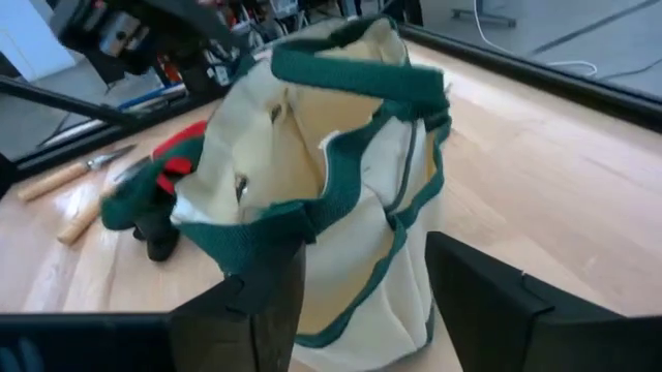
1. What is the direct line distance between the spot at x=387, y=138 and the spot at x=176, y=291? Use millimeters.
259 mm
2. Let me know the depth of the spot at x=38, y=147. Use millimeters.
617 mm
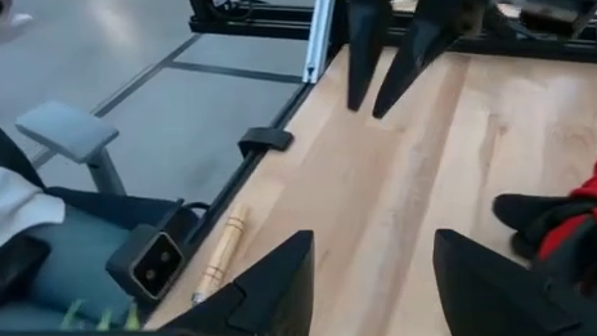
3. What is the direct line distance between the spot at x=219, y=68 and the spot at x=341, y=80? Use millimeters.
1974 mm
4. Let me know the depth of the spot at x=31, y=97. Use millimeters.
2537 mm
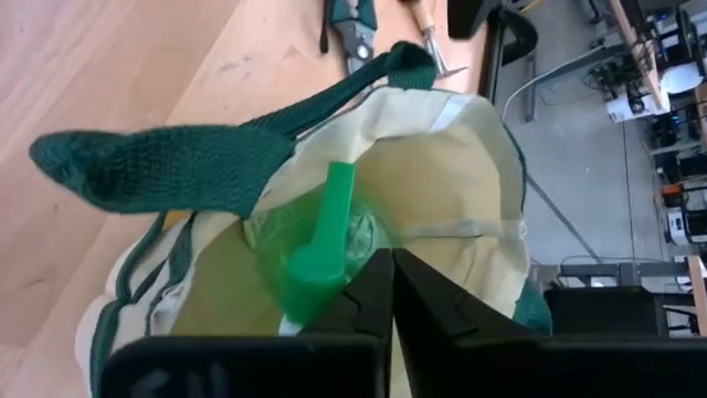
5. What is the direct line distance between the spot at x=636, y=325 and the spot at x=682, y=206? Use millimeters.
3878 mm
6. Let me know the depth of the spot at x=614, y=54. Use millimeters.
2402 mm
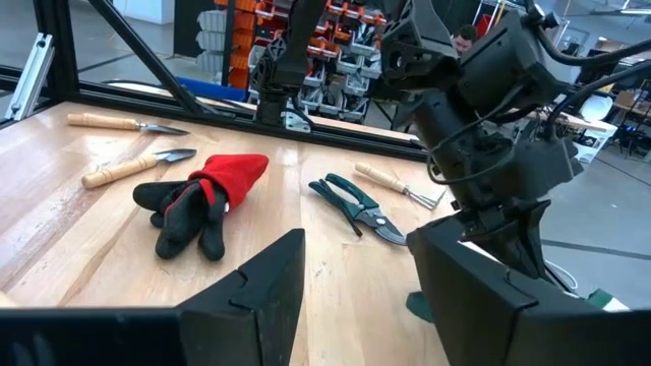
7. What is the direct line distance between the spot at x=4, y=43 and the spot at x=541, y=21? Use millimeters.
4164 mm
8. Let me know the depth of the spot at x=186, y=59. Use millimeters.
3817 mm
